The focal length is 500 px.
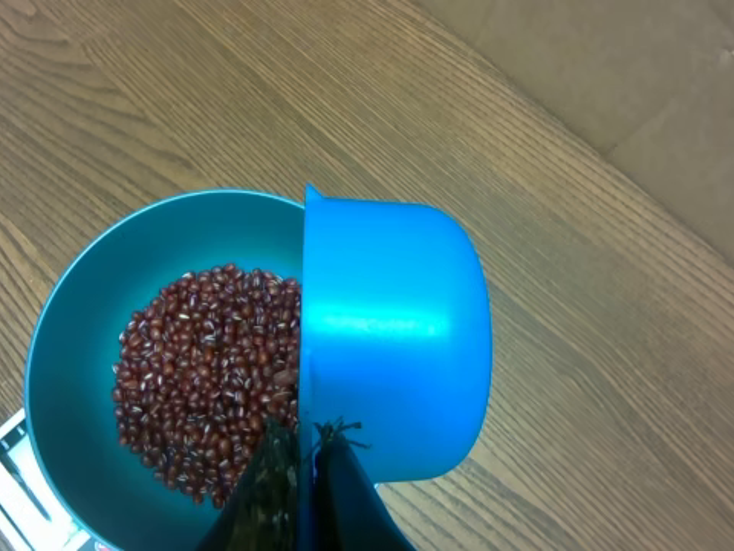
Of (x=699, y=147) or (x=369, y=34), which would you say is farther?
(x=369, y=34)

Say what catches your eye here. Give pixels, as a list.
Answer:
- scoop (390, 328)

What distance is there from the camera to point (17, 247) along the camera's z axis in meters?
0.305

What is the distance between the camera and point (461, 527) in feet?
1.019

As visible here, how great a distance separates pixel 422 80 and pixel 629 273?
223 mm

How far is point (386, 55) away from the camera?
16.53 inches

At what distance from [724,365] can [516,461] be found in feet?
0.596

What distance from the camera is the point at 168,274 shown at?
27.0 cm

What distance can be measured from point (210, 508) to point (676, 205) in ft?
1.343

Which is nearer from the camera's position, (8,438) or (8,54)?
(8,438)

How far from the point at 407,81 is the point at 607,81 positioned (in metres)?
0.150

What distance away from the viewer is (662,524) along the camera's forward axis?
33.9 cm

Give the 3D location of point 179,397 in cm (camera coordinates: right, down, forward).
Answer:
(-9.8, 6.3, 25.0)

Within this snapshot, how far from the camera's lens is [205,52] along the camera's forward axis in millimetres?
384

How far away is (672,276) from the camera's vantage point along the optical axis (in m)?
0.405

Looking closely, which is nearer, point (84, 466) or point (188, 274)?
point (84, 466)

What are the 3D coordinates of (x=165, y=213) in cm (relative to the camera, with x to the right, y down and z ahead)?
(-9.9, -3.1, 23.5)

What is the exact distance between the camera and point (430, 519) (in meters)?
0.308
